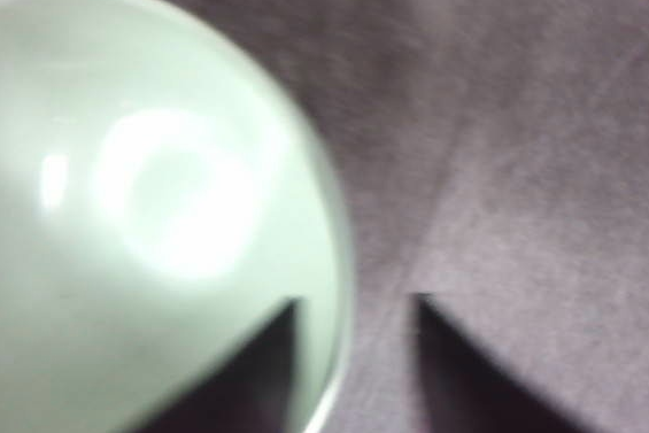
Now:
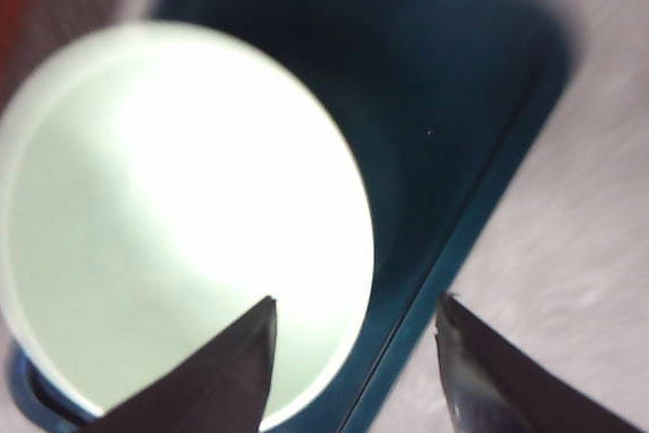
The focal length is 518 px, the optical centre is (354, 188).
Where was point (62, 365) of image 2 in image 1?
out of view
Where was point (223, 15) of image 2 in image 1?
out of view
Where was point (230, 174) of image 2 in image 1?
out of view
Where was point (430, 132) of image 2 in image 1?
out of view
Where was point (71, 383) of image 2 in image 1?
out of view
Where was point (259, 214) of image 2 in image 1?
out of view
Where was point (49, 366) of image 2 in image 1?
out of view
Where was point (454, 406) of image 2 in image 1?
on the gripper
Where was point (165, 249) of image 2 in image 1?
out of view
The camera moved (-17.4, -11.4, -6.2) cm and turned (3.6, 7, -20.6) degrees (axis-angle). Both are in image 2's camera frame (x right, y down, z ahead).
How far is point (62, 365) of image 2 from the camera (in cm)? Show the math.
Match in image 1: out of view, so can't triangulate
Depth ≈ 19.2 cm
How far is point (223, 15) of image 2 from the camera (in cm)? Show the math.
Match in image 1: out of view, so can't triangulate
Depth ≈ 22.9 cm
